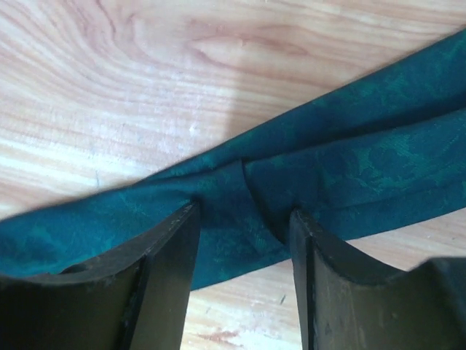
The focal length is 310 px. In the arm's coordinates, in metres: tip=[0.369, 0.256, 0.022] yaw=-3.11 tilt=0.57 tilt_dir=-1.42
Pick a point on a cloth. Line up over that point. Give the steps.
Cloth: at (440, 134)
Where the gripper would land: (243, 210)
Offset right in the image ≈ 0.082 m
Offset up in the image ≈ 0.037 m
Image right, in the arm's axes = (cos(yaw), sin(yaw)) = (cos(-3.11), sin(-3.11)) = (-1.000, -0.032)
Image up, in the arm's axes = (-sin(yaw), cos(yaw)) = (0.032, -1.000)
Move = offset right × image right + offset up × image up = 0.082 × (-1.000, -0.032) + 0.037 × (0.032, -1.000) = (-0.081, -0.040) m
Target = tip + move = (0.369, 0.256) + (-0.081, -0.040) = (0.288, 0.216) m
Distance to move = √((-0.081)² + (-0.040)²) = 0.090 m
Lined up before the move (within 0.02 m)? 0.090 ≥ 0.02, so no
